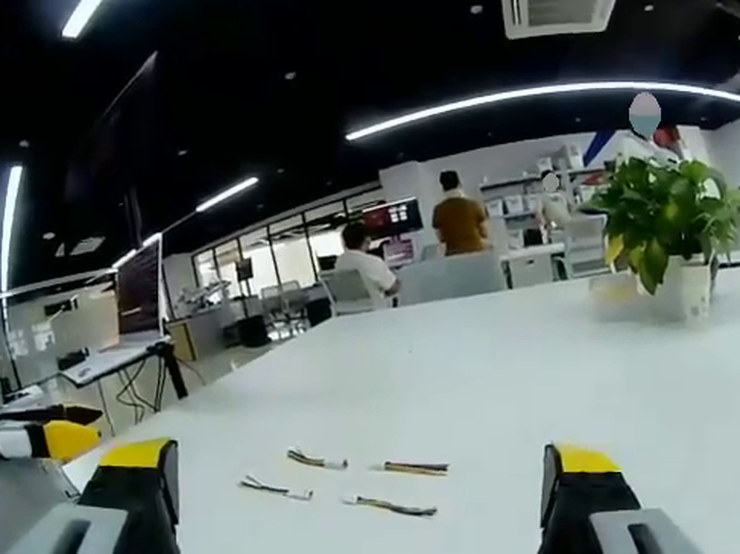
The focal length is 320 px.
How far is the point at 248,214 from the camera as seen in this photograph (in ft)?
18.662

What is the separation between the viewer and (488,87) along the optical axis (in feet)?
10.950

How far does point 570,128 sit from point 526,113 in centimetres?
124.2

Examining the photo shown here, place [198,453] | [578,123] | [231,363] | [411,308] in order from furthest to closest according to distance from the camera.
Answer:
[578,123], [231,363], [411,308], [198,453]

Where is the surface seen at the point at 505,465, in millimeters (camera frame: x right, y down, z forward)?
(133, 177, 251)

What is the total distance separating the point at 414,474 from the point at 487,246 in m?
2.527

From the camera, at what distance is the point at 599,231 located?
7.885 ft

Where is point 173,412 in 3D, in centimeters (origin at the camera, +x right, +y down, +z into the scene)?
(-42.3, 28.4, 55.4)

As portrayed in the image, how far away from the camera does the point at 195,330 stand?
451.0 cm

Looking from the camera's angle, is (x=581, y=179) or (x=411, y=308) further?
(x=581, y=179)

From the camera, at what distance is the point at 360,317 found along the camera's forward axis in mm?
1274

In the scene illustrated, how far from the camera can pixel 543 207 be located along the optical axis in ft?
12.886

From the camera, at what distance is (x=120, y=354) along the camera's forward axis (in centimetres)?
59.3

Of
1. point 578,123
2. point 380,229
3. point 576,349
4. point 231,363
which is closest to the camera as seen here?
point 576,349

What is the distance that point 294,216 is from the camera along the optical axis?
5.836m

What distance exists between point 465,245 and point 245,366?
6.915 feet

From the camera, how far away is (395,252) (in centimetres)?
367.1

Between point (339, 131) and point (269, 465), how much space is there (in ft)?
14.098

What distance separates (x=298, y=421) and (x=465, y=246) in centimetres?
232.9

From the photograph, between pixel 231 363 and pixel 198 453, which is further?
pixel 231 363

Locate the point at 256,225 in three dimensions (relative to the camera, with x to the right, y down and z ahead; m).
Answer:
(-2.141, -1.011, 5.784)

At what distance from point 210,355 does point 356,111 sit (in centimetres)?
417.1

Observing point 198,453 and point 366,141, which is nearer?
point 198,453
